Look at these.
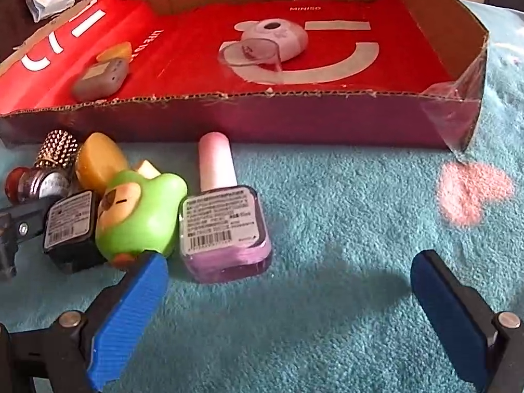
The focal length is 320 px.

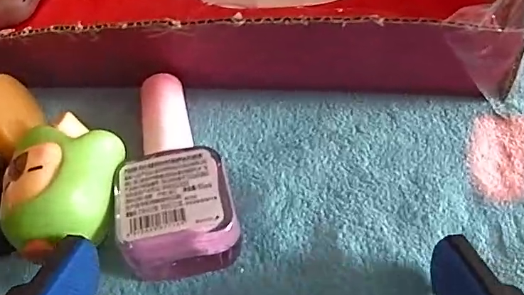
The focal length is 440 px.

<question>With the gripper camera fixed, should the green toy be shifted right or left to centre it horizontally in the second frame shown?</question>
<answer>right</answer>
